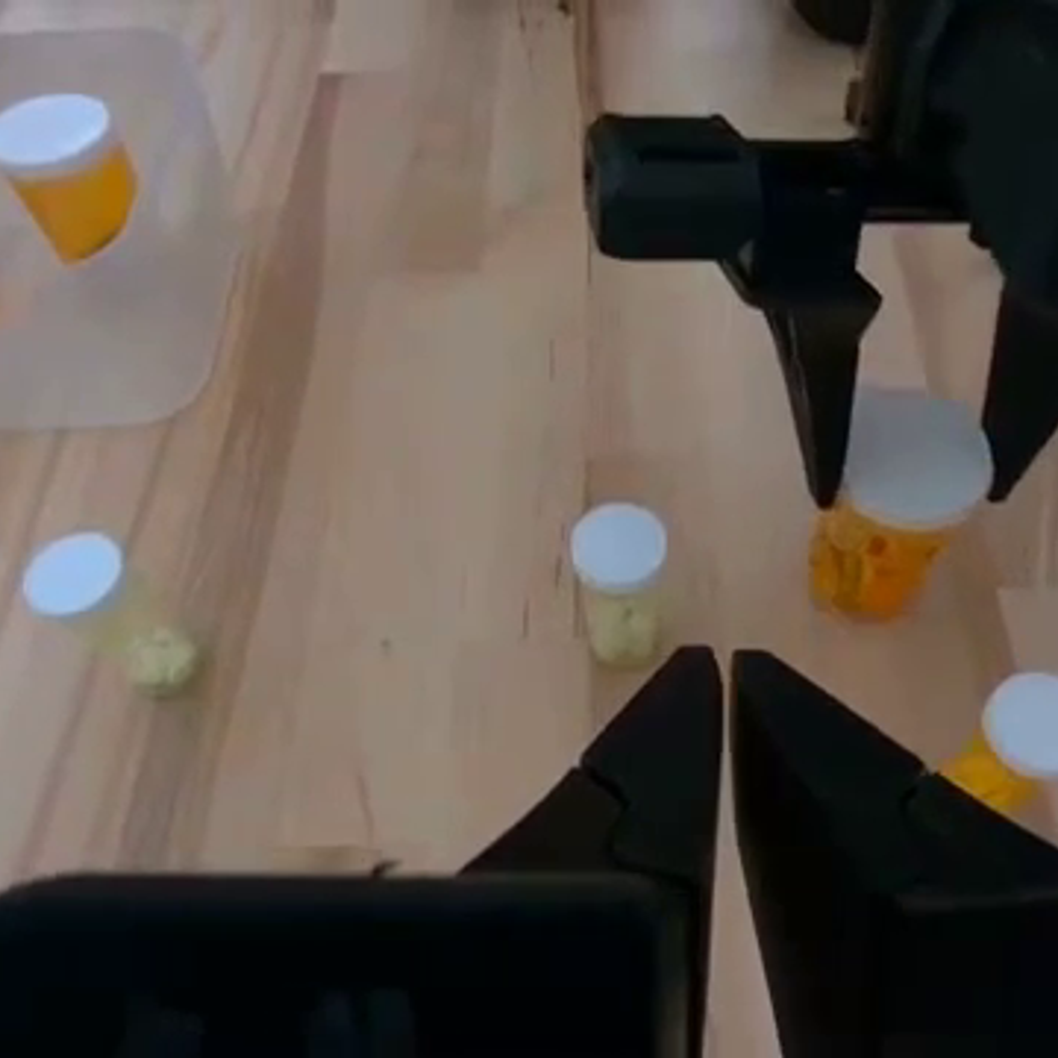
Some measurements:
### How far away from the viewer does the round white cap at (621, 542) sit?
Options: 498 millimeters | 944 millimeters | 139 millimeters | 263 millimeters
263 millimeters

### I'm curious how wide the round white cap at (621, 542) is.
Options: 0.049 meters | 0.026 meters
0.026 meters

